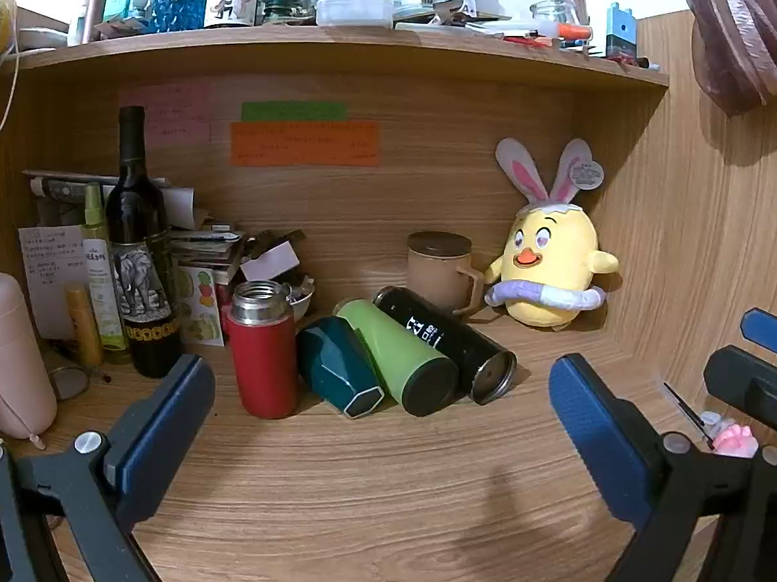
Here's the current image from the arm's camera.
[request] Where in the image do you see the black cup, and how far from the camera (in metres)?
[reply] [446, 343], 0.412 m
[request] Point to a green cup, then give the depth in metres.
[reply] [396, 357], 0.380 m
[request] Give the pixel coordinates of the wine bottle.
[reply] [139, 266]
